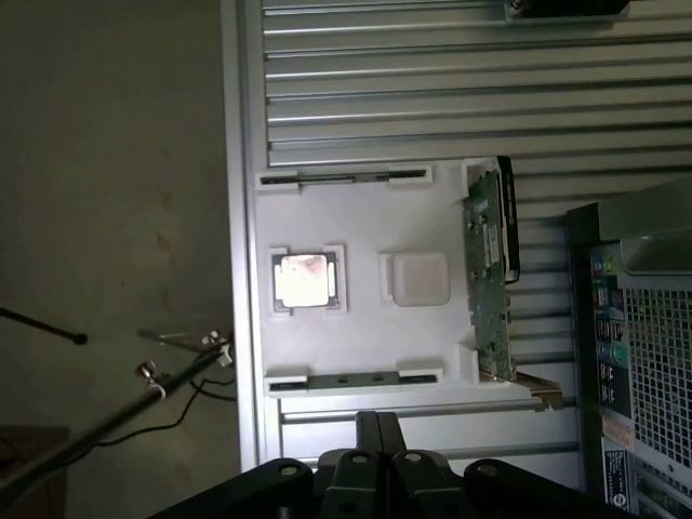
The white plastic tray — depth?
I'd say 36.5 cm.
